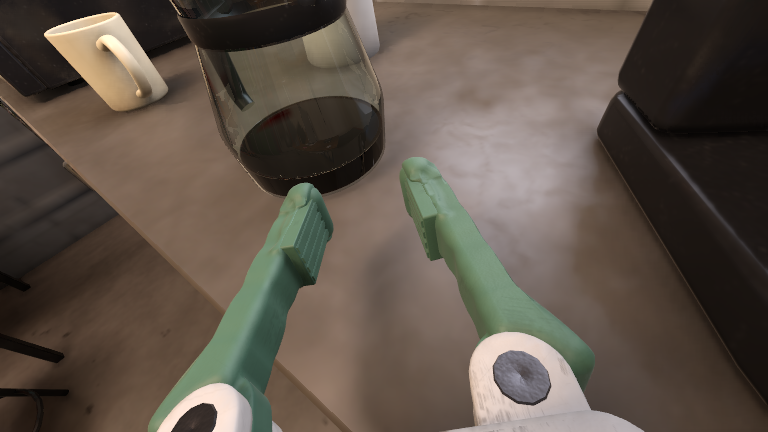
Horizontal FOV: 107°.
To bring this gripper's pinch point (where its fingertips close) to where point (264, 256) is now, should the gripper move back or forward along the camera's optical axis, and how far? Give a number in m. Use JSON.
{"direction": "back", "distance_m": 0.034}

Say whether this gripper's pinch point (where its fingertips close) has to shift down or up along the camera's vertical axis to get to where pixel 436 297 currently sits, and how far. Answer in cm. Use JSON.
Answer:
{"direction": "down", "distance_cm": 5.4}

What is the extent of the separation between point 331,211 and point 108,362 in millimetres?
1443

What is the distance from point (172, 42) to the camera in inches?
23.73

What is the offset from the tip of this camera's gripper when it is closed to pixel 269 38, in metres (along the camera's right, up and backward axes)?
(-0.051, 0.086, -0.017)

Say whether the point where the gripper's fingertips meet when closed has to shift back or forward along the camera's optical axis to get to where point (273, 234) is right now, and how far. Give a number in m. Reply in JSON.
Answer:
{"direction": "back", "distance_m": 0.024}

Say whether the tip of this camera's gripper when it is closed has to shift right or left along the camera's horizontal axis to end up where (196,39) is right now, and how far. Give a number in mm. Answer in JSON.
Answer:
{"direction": "left", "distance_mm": 95}

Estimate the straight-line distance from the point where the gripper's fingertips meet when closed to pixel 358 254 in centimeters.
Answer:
6.5

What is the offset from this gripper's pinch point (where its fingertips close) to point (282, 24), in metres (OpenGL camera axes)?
(-0.044, 0.092, -0.015)

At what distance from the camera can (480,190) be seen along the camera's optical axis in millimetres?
214

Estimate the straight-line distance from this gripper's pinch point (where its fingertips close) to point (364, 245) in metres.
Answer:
0.07

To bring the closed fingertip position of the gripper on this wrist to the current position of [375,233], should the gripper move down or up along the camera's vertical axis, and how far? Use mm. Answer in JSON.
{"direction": "down", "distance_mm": 20}

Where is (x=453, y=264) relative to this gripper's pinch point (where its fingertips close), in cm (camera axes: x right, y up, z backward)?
(3.1, -2.3, 4.3)

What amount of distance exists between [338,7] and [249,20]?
2.08 inches

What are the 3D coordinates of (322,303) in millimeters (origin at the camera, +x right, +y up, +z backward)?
(-36, -52, -170)

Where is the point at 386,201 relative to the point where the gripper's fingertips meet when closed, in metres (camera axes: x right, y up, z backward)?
(0.011, 0.003, -0.084)

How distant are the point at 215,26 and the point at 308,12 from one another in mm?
48

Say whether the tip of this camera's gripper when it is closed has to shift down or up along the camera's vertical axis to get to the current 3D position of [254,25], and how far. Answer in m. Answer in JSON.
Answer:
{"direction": "up", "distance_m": 0.089}

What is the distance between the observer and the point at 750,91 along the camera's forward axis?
0.478 feet

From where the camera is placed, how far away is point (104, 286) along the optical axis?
133.5 cm
